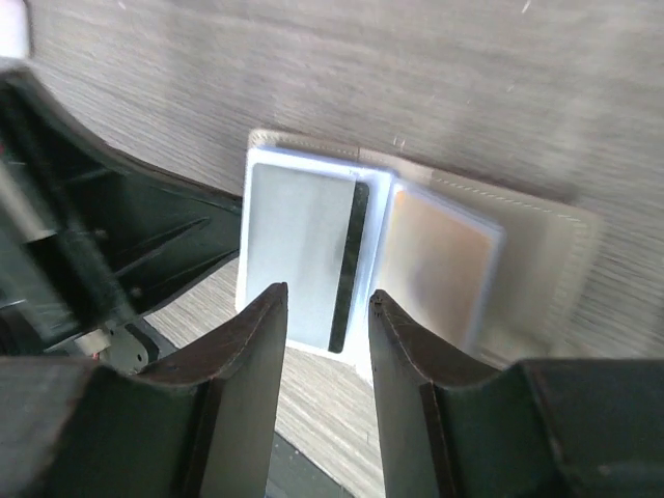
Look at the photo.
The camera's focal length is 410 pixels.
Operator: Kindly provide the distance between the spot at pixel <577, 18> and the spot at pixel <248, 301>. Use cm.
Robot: 17.1 centimeters.
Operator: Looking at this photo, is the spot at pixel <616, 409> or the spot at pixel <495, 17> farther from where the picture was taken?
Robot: The spot at pixel <495, 17>.
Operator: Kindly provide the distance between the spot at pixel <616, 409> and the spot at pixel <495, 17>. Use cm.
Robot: 14.6 centimeters.
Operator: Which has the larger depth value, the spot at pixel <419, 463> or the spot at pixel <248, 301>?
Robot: The spot at pixel <248, 301>.
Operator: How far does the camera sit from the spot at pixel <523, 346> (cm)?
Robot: 15.9 centimeters.
